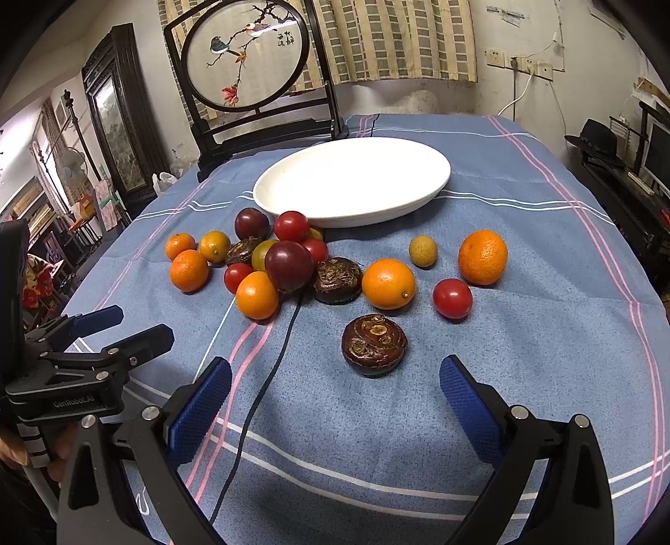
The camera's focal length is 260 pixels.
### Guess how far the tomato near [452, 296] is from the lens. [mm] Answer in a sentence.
The estimated depth of the tomato near [452, 296] from the camera is 161 millimeters.

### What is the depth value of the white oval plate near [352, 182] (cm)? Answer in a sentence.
The white oval plate near [352, 182] appears at a camera distance of 33.2 centimeters.

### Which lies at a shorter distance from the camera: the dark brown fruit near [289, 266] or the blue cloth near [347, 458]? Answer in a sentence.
The dark brown fruit near [289, 266] and the blue cloth near [347, 458] differ in depth, and the closer of them is the blue cloth.

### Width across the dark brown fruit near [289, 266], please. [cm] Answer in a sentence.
The width of the dark brown fruit near [289, 266] is 3.5 centimeters.

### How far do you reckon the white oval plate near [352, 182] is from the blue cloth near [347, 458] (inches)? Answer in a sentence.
The Euclidean distance from the white oval plate near [352, 182] to the blue cloth near [347, 458] measures 12.5 inches.

